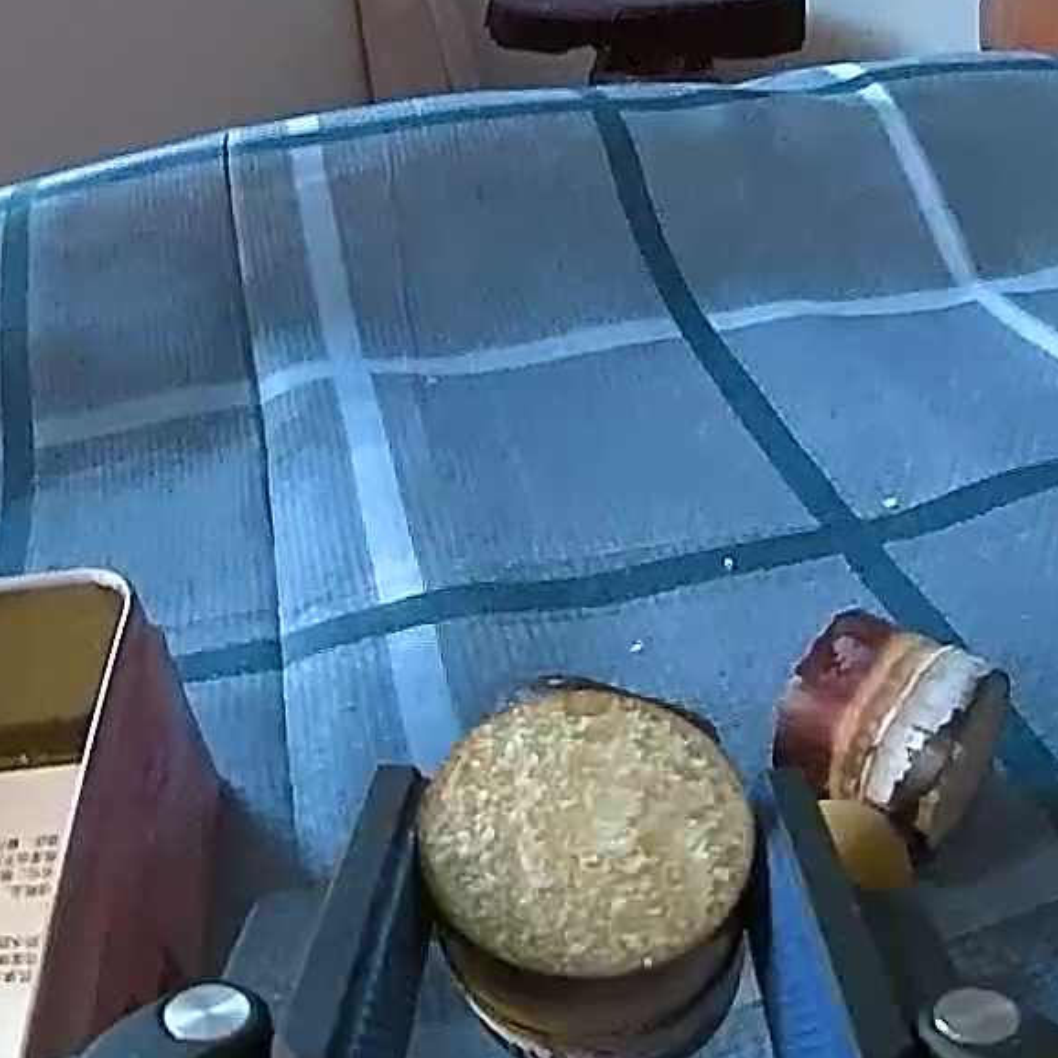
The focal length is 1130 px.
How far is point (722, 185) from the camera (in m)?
0.37
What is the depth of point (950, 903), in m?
0.17
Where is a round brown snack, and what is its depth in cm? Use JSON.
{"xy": [582, 837], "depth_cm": 10.6}
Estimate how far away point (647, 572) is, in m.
0.25
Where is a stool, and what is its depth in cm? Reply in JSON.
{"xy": [654, 21], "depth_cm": 190.6}
